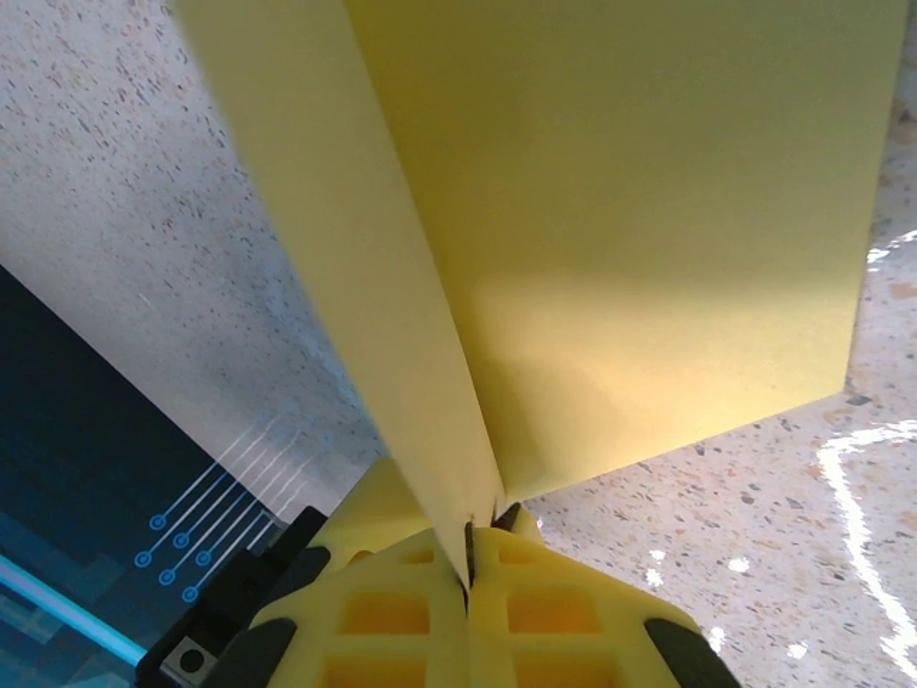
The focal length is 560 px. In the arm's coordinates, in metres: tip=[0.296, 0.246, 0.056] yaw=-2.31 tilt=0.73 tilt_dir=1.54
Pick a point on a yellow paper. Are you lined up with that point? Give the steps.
Yellow paper: at (641, 178)
Spot straight below the gripper: (585, 379)
Error right in the image: about -0.001 m
Error up in the image: about 0.045 m
Image right, in the arm's axes = (cos(yaw), sin(yaw)) = (cos(-2.31), sin(-2.31)) = (-0.674, -0.739)
Image up, in the arm's axes = (-sin(yaw), cos(yaw)) = (0.739, -0.674)
Move = error right * image right + error up * image up = -0.001 * (-0.674, -0.739) + 0.045 * (0.739, -0.674) = (0.034, -0.030) m
Target = tip + move = (0.296, 0.246) + (0.034, -0.030) = (0.330, 0.216) m
Distance to move = sqrt(0.034^2 + (-0.030)^2) = 0.045 m
Lined up (within 0.02 m)? 0.045 >= 0.02, so no
